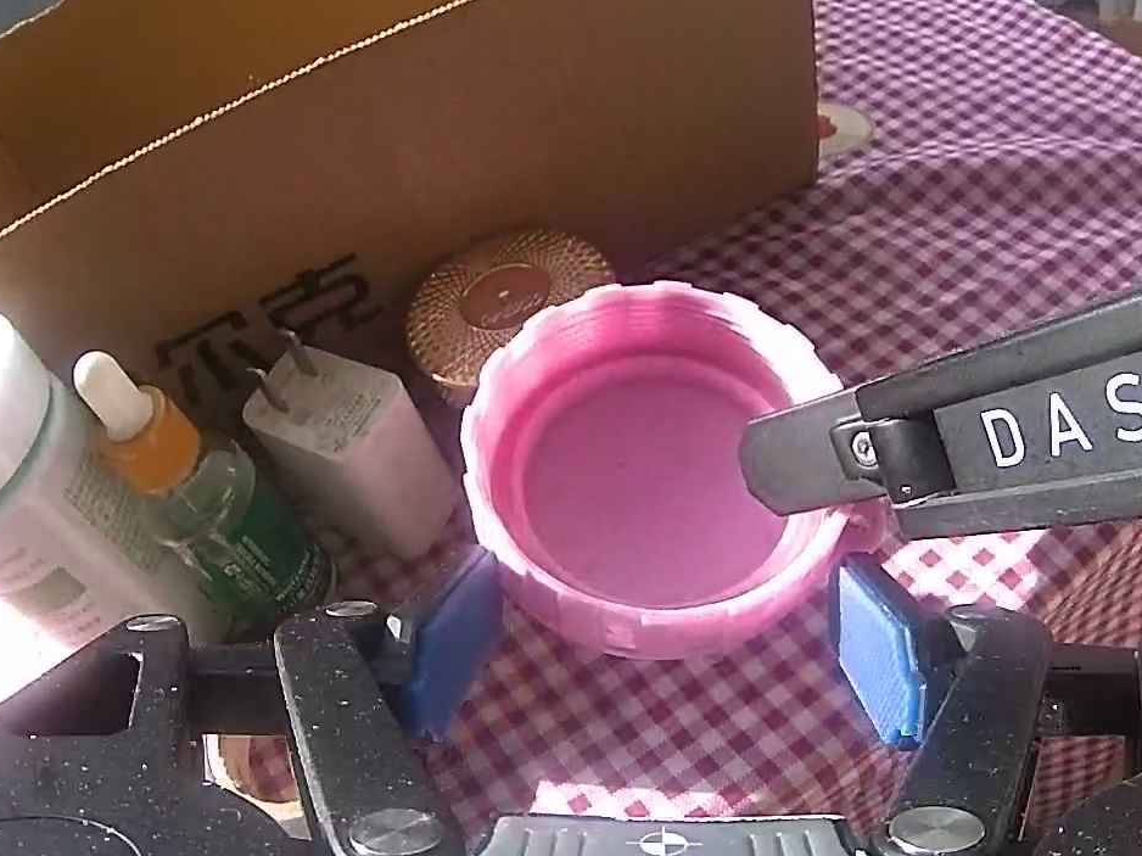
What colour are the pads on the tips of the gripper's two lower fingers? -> Blue
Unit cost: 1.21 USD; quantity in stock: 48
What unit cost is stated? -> The stated unit cost is 1.21 USD.
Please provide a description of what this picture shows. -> A gripper is positioned around a round pink lid-like object on a checked tablecloth, with a dropper bottle, a plug charger, a round patterned item and a cardboard box nearby.
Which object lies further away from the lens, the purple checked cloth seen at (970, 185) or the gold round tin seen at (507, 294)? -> The purple checked cloth.
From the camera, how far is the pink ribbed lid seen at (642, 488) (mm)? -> 163 millimetres.
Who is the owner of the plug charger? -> The owner of the charger cannot be determined from the photo.
